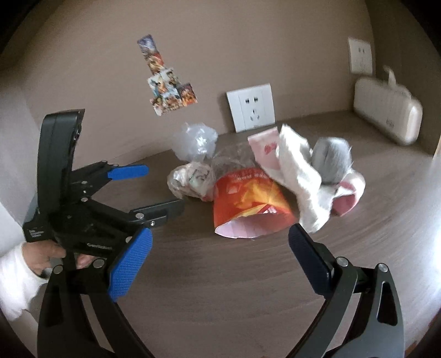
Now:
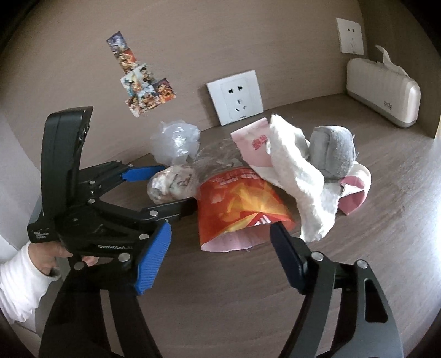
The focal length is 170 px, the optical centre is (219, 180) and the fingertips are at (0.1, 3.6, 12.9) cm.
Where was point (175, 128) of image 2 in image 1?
[198, 130]
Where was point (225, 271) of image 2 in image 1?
[231, 255]
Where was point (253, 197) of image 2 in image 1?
[263, 192]
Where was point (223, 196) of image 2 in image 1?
[239, 189]
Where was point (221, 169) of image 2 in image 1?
[236, 168]
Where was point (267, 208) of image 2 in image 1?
[273, 201]
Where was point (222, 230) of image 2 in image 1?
[236, 215]
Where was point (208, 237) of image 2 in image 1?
[223, 221]
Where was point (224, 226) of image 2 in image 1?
[238, 212]
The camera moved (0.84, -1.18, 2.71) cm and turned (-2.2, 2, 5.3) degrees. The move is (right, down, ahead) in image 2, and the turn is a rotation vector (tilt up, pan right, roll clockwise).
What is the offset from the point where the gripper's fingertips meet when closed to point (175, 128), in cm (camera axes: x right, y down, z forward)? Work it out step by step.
Same point in image 1: (198, 130)
Lens distortion: too large to triangulate
Depth: about 19.5 cm
Right of the camera: about -5.3 cm
Down from the camera: about -6.3 cm
From the fingertips = (right, down, depth) - fingertips = (-5.3, -6.3, 19.5) - (0.1, 3.6, 12.9) = (-5.4, -9.9, 6.6) cm
Would the fingertips close on that exact spot? no
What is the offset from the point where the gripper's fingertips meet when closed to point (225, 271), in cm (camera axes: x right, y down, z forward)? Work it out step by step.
Same point in image 1: (231, 255)
Lens distortion: too large to triangulate
Depth: about 13.0 cm
Right of the camera: about 0.5 cm
Down from the camera: about 7.7 cm
From the fingertips = (right, down, depth) - fingertips = (0.5, 7.7, 13.0) - (0.1, 3.6, 12.9) = (0.4, 4.1, 0.1) cm
Would the fingertips close on that exact spot? no
